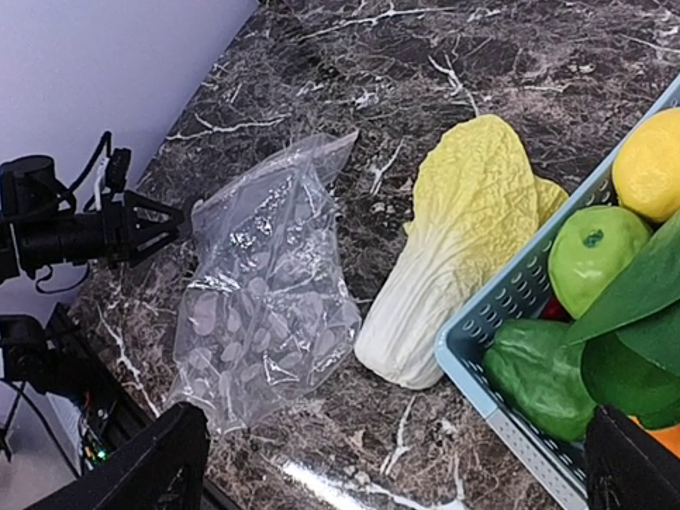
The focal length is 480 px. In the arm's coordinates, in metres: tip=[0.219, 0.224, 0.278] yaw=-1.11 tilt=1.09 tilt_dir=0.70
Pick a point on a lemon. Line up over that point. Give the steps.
Lemon: at (670, 155)
Where the gripper would land: (535, 455)
Error right in the image ≈ 0.112 m
Error up in the image ≈ 0.156 m
Image right, in the arm's axes = (cos(yaw), sin(yaw)) = (cos(-1.11), sin(-1.11)) = (0.445, -0.896)
Image up, in the arm's axes = (-sin(yaw), cos(yaw)) = (0.896, 0.445)
Move = error right × image right + error up × image up = 0.112 × (0.445, -0.896) + 0.156 × (0.896, 0.445) = (0.190, -0.031) m
New position = tip + move = (0.219, 0.224) + (0.190, -0.031) = (0.409, 0.193) m
Length of the move = √(0.190² + (-0.031)²) = 0.193 m
Lined up before the move (within 0.02 m)? 0.193 ≥ 0.02, so no
